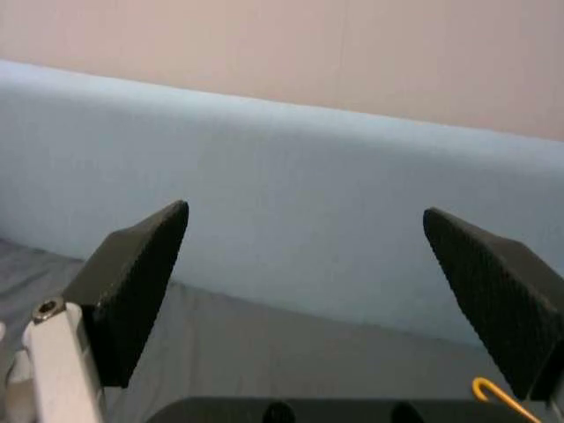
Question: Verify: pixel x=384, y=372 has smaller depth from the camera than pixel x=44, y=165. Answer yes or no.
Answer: Yes

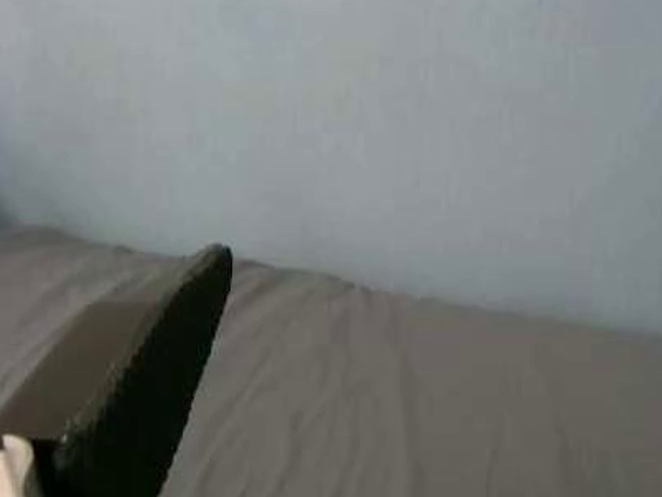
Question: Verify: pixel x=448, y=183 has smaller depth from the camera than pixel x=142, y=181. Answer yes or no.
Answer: Yes

